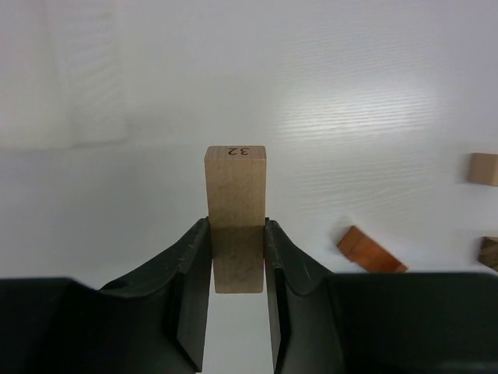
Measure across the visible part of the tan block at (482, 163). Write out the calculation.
True size ≈ 3.1 cm
Opposite edges: (481, 183), (483, 152)
Apparent size = sqrt((483 - 481)^2 + (183 - 152)^2) = 31 px
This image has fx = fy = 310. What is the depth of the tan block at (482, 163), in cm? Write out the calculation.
Distance from the camera = focal length * true size / apparent size = 310 * 3.1 / 31 = 31.0 cm
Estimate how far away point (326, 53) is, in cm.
28.1
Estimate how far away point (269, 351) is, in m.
0.34
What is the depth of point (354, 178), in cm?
30.4
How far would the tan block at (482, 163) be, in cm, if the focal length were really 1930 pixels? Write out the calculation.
Distance from the camera = focal length * true size / apparent size = 1930 * 3.1 / 31 = 193.0 cm
